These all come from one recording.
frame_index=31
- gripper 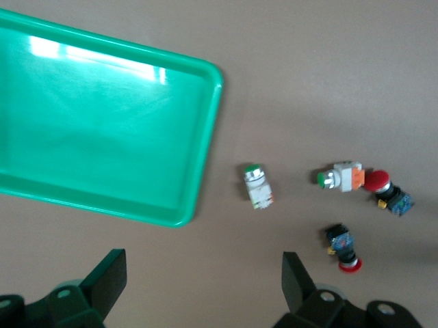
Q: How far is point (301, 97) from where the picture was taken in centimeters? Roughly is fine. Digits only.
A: 39
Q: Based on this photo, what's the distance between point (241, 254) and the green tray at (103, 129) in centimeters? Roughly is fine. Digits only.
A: 31
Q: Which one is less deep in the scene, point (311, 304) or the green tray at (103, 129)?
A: point (311, 304)
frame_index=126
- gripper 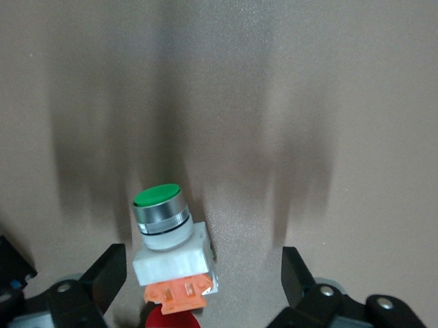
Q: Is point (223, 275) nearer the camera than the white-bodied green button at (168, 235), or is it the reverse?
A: white-bodied green button at (168, 235)
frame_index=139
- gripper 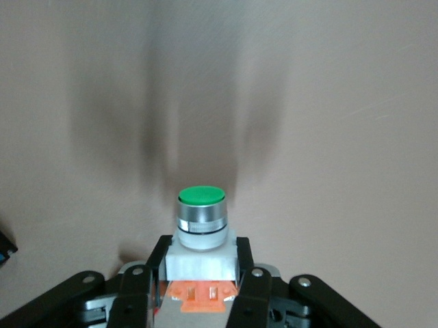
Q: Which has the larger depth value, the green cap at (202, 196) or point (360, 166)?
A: point (360, 166)
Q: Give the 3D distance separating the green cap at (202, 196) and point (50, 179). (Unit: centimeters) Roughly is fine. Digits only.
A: 11
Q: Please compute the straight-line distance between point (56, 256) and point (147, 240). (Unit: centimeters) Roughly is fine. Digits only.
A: 7
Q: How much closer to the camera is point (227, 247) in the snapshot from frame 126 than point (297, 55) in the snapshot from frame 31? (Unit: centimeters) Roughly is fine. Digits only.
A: 21
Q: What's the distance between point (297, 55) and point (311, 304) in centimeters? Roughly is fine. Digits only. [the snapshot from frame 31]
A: 35
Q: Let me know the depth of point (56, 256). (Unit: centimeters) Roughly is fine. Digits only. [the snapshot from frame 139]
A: 19
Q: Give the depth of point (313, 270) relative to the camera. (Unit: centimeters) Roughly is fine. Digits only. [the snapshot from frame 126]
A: 16
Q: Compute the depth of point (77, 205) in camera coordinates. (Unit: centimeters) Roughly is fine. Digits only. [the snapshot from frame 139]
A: 18
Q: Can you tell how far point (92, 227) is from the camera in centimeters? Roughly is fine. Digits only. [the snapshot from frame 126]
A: 15
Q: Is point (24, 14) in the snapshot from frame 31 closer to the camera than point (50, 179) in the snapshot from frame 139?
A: No
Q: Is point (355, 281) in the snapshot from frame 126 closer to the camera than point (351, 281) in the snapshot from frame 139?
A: Yes
